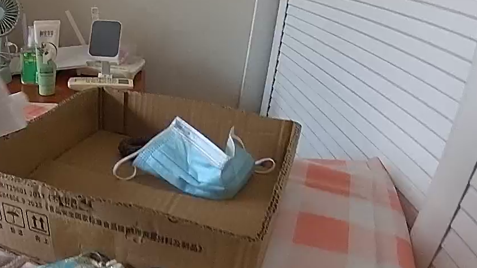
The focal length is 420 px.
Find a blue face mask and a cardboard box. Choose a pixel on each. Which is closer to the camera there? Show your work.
Blue face mask: at (180, 155), depth ≈ 42.4 cm
Cardboard box: at (41, 191), depth ≈ 29.2 cm
Compare the depths: 29.2 < 42.4
Answer: cardboard box
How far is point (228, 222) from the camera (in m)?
0.38
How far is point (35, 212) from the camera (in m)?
0.30
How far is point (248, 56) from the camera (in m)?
1.11
